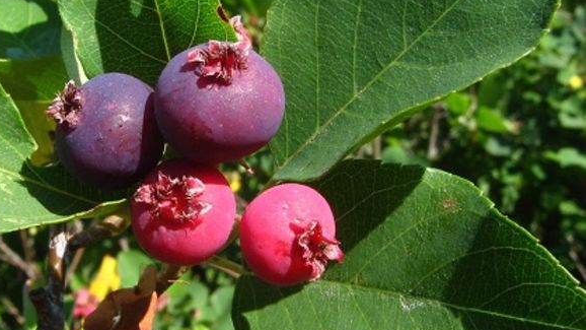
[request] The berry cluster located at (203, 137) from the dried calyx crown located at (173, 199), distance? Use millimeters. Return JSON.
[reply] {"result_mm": 7}
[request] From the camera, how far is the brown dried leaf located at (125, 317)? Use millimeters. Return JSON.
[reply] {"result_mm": 123}
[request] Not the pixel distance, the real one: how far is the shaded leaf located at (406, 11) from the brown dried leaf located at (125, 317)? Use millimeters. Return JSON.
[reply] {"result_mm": 41}
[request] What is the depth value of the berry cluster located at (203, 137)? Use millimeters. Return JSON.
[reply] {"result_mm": 109}
